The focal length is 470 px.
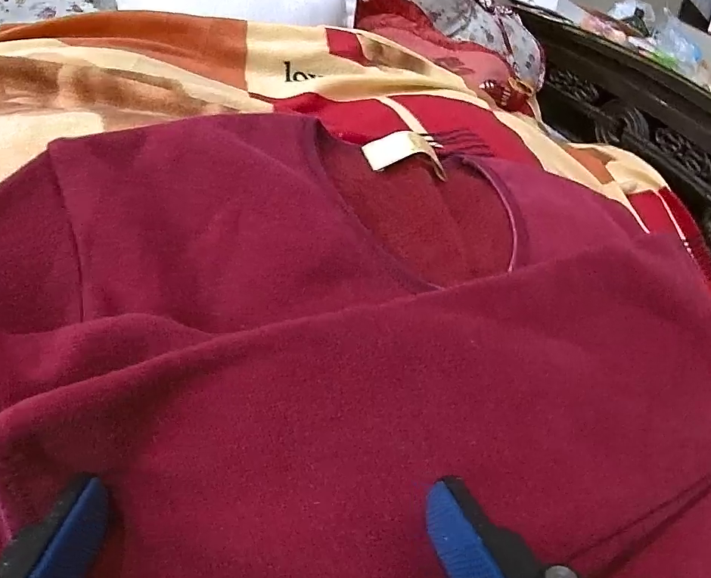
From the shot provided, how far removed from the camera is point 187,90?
0.281 m

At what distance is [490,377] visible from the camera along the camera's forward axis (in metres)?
0.147

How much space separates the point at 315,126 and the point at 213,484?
165mm

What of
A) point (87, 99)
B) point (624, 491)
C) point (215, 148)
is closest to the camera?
point (624, 491)

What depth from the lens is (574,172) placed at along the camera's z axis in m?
0.472

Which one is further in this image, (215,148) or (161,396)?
(215,148)

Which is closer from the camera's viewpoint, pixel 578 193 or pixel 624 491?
pixel 624 491

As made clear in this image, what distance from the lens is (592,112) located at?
42.73 inches

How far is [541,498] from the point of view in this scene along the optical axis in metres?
0.124

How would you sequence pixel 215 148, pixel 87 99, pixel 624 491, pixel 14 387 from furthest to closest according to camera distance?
pixel 87 99
pixel 215 148
pixel 624 491
pixel 14 387

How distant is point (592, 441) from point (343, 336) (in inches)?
3.82

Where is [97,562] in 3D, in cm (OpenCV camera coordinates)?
(-5.6, 6.0, 7.8)

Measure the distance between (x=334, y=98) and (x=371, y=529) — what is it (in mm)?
381

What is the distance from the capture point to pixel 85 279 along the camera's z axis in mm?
130

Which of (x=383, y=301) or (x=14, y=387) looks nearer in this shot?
(x=14, y=387)

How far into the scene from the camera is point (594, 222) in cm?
24.2

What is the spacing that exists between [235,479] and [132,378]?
0.121ft

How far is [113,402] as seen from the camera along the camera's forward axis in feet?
0.330

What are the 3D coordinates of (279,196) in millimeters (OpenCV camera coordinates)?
(-28, -36, 175)

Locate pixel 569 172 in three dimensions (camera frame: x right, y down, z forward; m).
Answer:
(0.240, -0.132, 0.467)

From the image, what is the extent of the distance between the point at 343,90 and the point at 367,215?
0.871 feet

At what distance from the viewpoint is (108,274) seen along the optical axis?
0.435 feet

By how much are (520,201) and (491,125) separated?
0.701 feet
